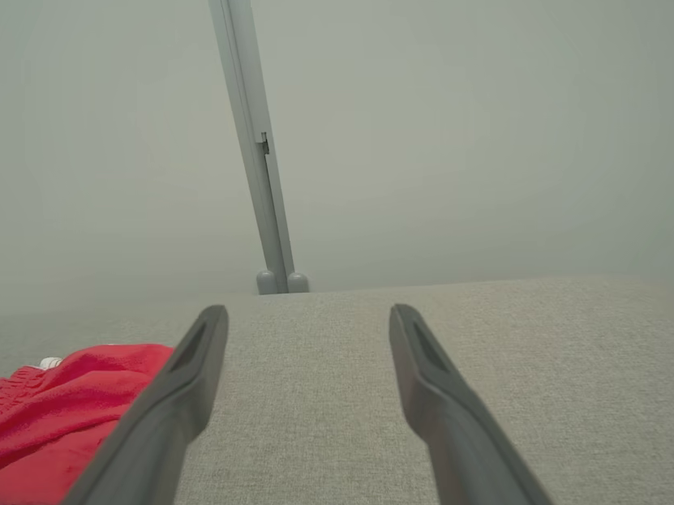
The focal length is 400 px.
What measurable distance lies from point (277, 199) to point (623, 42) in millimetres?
549

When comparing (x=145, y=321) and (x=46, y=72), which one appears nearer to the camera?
(x=145, y=321)

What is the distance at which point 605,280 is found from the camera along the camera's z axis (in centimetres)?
44.4

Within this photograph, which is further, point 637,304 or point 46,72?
point 46,72

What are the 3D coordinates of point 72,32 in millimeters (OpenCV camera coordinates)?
(-420, -352, 613)

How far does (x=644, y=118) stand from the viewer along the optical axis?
62.9 cm

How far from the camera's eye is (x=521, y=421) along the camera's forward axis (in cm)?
27.0

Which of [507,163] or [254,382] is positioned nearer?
[254,382]

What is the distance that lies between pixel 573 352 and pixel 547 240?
0.43 meters

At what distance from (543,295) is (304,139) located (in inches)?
16.67

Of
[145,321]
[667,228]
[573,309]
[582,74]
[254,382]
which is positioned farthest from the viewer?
[667,228]

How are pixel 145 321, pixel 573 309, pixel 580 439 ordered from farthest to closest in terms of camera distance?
1. pixel 145 321
2. pixel 573 309
3. pixel 580 439

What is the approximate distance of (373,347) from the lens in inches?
13.81

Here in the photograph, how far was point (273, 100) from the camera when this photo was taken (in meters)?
0.64

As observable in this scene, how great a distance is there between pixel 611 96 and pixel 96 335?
75.8 centimetres

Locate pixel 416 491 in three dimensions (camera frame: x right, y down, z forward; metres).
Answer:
(0.046, 0.139, 0.227)

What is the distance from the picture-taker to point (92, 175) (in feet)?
2.35

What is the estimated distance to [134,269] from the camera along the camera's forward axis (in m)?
0.80

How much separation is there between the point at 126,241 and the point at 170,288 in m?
0.13

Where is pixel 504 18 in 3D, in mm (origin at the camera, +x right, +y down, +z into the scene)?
(226, -318, 580)

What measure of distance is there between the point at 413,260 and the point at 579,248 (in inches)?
11.03

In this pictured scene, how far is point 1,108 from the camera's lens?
665 mm

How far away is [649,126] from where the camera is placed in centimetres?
63.3
